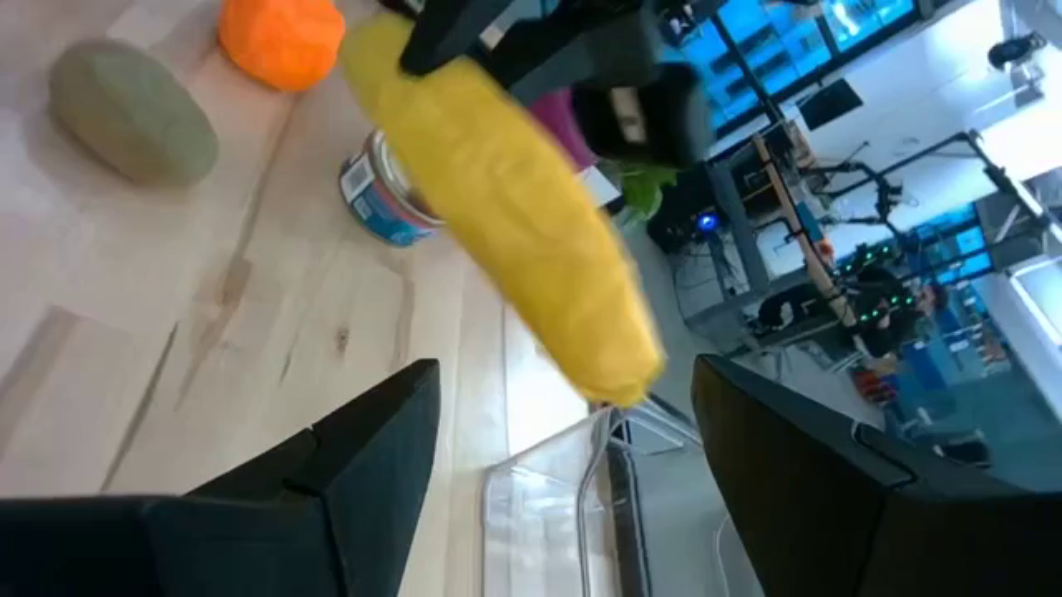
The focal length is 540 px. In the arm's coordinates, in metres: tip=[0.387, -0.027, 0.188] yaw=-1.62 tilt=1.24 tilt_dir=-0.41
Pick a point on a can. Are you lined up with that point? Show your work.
Can: at (385, 204)
Going straight down, the gripper lands at: (188, 569)
Error right in the picture ~ 0.024 m
Error up in the picture ~ 0.222 m
Picture right, in the arm's axes = (cos(yaw), sin(yaw)) = (cos(-1.62), sin(-1.62)) = (-0.049, -0.999)
Picture up, in the arm's axes = (-sin(yaw), cos(yaw)) = (0.999, -0.049)
Move = error right * picture right + error up * picture up = 0.024 * (-0.049, -0.999) + 0.222 * (0.999, -0.049) = (0.221, -0.035) m
New position = tip + move = (0.387, -0.027) + (0.221, -0.035) = (0.608, -0.062) m
Length of the move = sqrt(0.221**2 + (-0.035)**2) = 0.224 m
Lined up (within 0.02 m)? 0.224 >= 0.02, so no
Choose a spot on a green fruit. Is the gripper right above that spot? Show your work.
Green fruit: at (123, 106)
Going straight down, the gripper lands at: (188, 569)
Error right in the picture ~ -0.111 m
Error up in the picture ~ 0.159 m
Picture right, in the arm's axes = (cos(yaw), sin(yaw)) = (cos(-1.62), sin(-1.62)) = (-0.049, -0.999)
Picture up, in the arm's axes = (-sin(yaw), cos(yaw)) = (0.999, -0.049)
Move = error right * picture right + error up * picture up = -0.111 * (-0.049, -0.999) + 0.159 * (0.999, -0.049) = (0.164, 0.103) m
New position = tip + move = (0.387, -0.027) + (0.164, 0.103) = (0.551, 0.076) m
Length of the move = sqrt(0.164**2 + 0.103**2) = 0.194 m
Lined up (within 0.02 m)? 0.194 >= 0.02, so no
